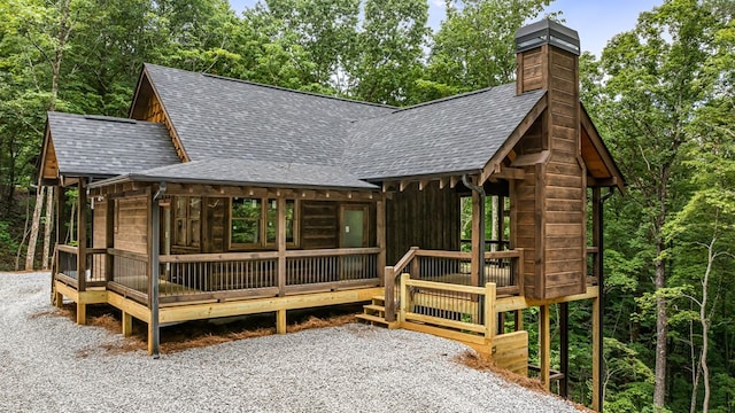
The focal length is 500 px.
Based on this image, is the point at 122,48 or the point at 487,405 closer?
the point at 487,405

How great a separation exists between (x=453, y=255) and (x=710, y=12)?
650 inches

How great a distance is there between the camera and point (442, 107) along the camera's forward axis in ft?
48.0

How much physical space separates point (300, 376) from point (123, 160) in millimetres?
7416

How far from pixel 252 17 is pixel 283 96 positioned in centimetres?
1926

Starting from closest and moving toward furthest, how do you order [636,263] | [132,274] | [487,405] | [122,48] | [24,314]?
[487,405], [132,274], [24,314], [636,263], [122,48]

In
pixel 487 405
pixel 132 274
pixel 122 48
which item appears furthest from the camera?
pixel 122 48

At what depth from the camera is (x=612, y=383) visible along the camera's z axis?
21.2 metres

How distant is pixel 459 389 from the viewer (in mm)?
7250

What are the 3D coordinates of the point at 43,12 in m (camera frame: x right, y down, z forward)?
(-13.49, -8.09, 20.91)

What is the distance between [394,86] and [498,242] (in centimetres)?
2055

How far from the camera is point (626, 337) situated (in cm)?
2409

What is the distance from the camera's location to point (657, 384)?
739 inches

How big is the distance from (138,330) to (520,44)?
10732 mm

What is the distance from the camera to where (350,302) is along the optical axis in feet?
41.1

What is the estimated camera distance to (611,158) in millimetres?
12867

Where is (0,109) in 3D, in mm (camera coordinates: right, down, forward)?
(-15790, -4176, 21641)

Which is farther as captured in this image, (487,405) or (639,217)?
(639,217)

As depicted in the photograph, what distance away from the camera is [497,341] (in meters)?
9.42

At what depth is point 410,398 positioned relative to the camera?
683 cm

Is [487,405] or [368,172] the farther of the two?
[368,172]

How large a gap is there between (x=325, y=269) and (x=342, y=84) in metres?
26.0

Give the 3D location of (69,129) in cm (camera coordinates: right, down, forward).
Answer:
(-737, -192, 1244)
